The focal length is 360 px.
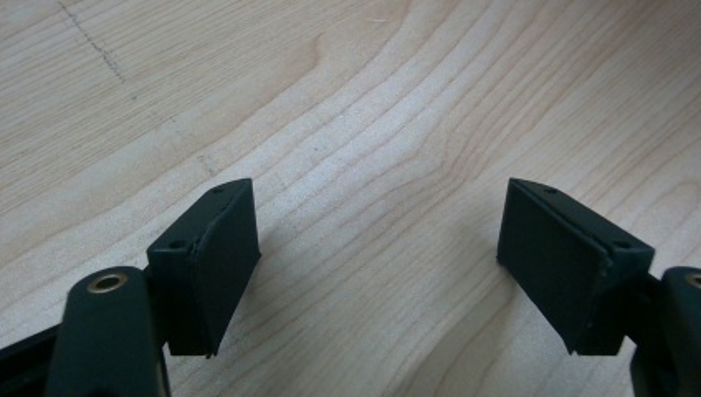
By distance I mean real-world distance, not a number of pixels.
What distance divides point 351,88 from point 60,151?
0.10m

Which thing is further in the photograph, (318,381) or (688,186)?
(688,186)

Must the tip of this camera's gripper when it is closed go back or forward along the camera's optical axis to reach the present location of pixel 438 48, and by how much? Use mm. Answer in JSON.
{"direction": "forward", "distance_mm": 30}

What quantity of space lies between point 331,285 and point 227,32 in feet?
0.37

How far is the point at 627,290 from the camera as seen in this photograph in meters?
0.06

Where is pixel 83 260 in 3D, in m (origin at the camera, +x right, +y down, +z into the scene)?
(-0.078, 0.018, 0.104)

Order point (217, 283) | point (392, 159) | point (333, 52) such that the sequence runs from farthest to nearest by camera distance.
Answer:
point (333, 52) > point (392, 159) > point (217, 283)

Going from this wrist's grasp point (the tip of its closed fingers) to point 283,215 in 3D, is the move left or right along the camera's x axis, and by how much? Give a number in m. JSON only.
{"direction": "left", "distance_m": 0.030}

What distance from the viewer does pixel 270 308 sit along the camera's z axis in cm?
9.8

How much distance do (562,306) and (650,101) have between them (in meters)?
0.11

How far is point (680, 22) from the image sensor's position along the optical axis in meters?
0.15

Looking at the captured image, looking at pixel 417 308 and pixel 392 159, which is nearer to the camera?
pixel 417 308

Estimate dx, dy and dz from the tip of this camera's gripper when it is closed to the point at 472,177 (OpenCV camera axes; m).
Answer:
(0.030, -0.014, 0.003)

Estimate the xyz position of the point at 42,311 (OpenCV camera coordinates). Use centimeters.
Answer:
(-8.4, 3.1, 9.7)

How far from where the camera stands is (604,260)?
0.06 metres

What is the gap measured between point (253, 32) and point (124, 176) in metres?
0.08

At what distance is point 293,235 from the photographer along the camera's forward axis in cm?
10.7

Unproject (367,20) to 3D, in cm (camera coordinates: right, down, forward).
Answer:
(0.7, -7.5, 15.1)

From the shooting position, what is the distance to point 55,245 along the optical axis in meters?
0.11

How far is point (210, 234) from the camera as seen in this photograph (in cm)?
6.9

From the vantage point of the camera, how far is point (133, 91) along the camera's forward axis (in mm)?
133

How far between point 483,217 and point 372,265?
38 mm

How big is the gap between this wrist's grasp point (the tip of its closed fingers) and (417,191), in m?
0.01

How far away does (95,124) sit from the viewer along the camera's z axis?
0.13m

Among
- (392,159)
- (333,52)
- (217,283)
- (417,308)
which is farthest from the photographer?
(333,52)

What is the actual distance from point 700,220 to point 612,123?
0.04 meters

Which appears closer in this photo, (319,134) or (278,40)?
(319,134)
